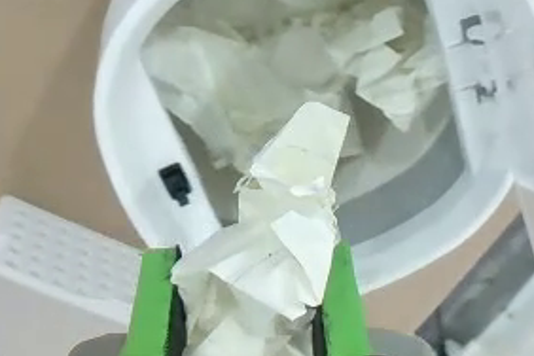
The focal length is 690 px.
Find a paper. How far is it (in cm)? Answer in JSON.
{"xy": [252, 283], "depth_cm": 12.8}
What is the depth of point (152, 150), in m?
0.202
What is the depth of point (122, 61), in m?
0.183
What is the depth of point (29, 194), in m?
0.339
